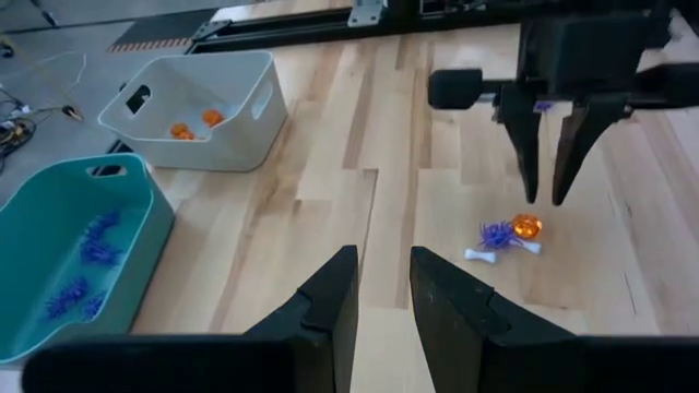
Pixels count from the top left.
<question>Ranking the spot at pixel <380, 97> and the spot at pixel <415, 277> by distance from the camera, which comes out farther?</question>
<answer>the spot at pixel <380, 97></answer>
<question>Estimate the camera's range to the spot at pixel <310, 274>. Answer in centimeters. Round it.</question>
<answer>33 cm</answer>
<question>If you measured straight from the spot at pixel <310, 274> to the spot at pixel <415, 277> with a ruler, what would you get? Answer in centimeters. Round it.</question>
<answer>24 cm</answer>
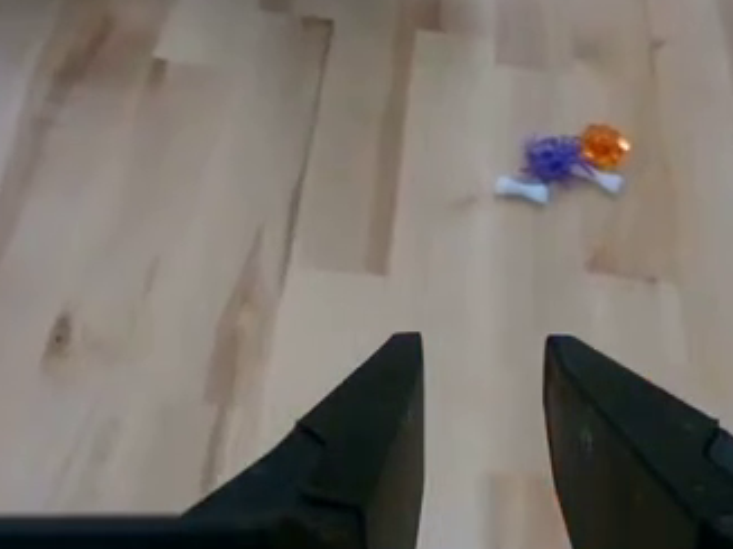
<question>Estimate the camera's range to the spot at pixel <606, 480>. Answer in centimeters. Round it.</question>
<answer>8 cm</answer>
<question>If you measured straight from the spot at pixel <539, 258> to the spot at pixel <642, 227> with a ruler, what would you get? Answer in centimeters. Round it.</question>
<answer>5 cm</answer>
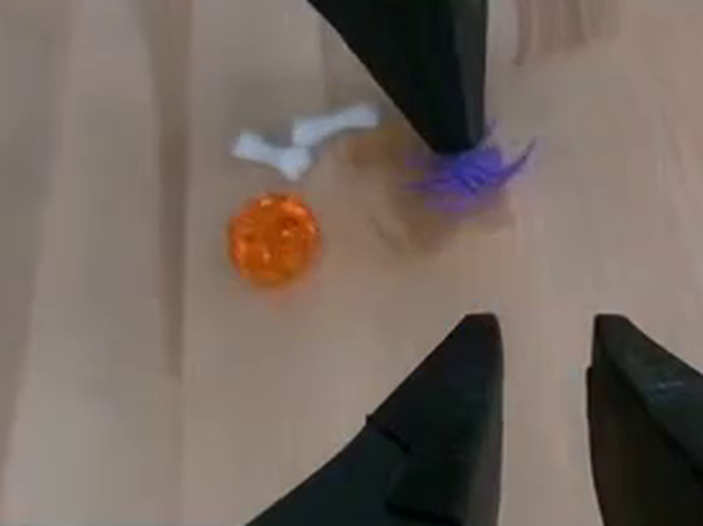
<question>Estimate the camera's range to the spot at pixel <696, 231>. Answer in centimeters. Round it.</question>
<answer>17 cm</answer>
<question>If you measured straight from the spot at pixel <463, 361> to the spot at pixel <696, 231> with a ruler, what would you get? Answer in centimeters. Round it.</question>
<answer>11 cm</answer>
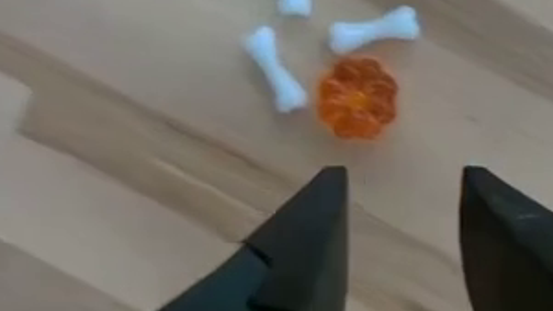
<question>Estimate the camera's range to the spot at pixel <530, 190>. Answer in centimeters. Round it.</question>
<answer>17 cm</answer>
<question>If you measured straight from the spot at pixel <530, 190> to the spot at pixel <274, 39> with a ruler, what would you get? Answer in centimeters. Round it.</question>
<answer>9 cm</answer>
